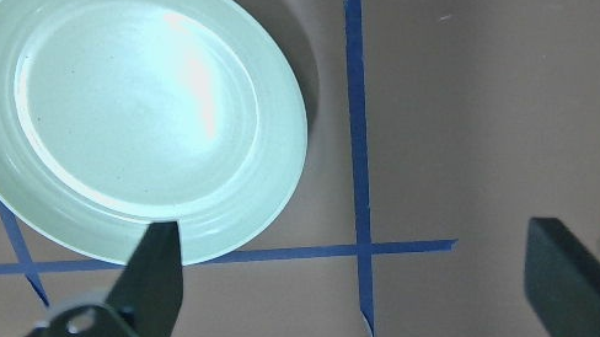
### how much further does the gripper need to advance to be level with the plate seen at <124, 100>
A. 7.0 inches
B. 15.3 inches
A

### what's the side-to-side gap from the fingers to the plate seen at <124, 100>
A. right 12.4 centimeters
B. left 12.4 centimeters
B

